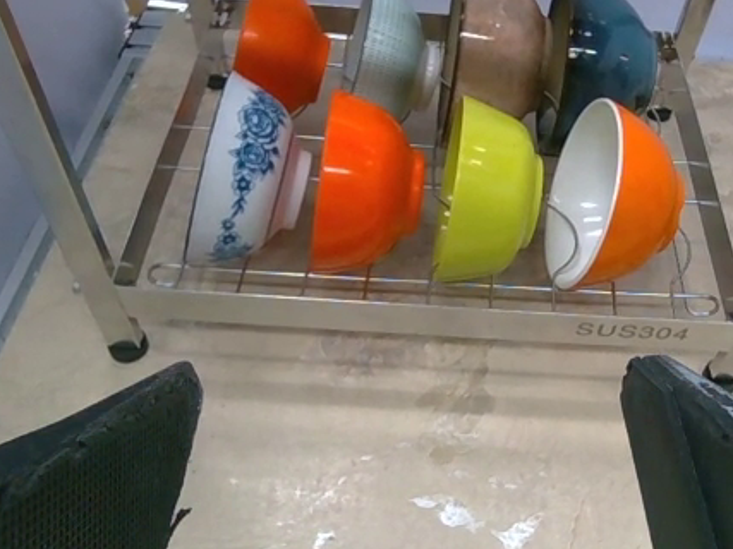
distance left right from fingers to the dish rack near (661, 326)? Use a full sentence. -> The off-center distance of the dish rack near (661, 326) from the gripper centerline is 12.1 cm to the right.
Is the separation between the orange bowl near (373, 167) and the tool tip below 11 cm? Write 1 for yes and 0 for no. -> 0
What's the camera depth reading for the dish rack near (661, 326)? Use a full sentence. -> As far as I can tell, the dish rack near (661, 326) is 42.0 cm from the camera.
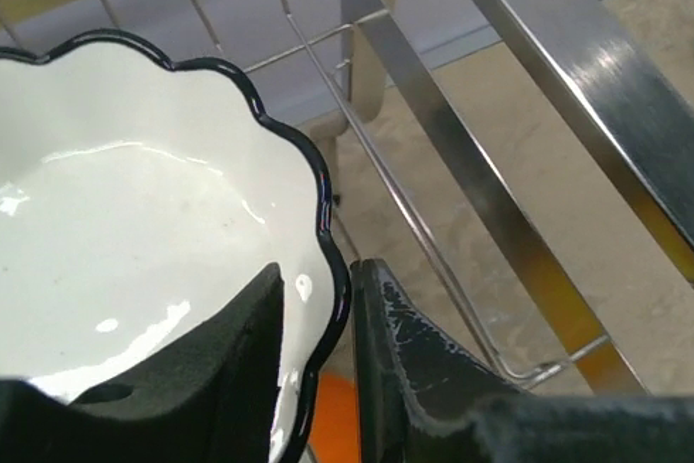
distance left right from fingers to the white bowl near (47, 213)? Use a full sentence. -> The off-center distance of the white bowl from the gripper centerline is 8.3 cm to the left.
What's the camera depth reading for the white bowl? Use a full sentence. -> As far as I can tell, the white bowl is 17.6 cm from the camera.
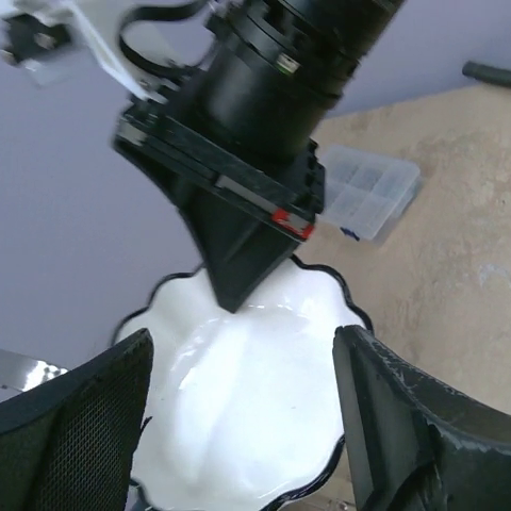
distance left right from fingers to the white bowl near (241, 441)? Use a full sentence. -> The off-center distance of the white bowl from the gripper centerline is 0.9 cm to the left.
What's the camera depth reading for the white bowl? Use a full sentence. -> As far as I can tell, the white bowl is 22.8 cm from the camera.
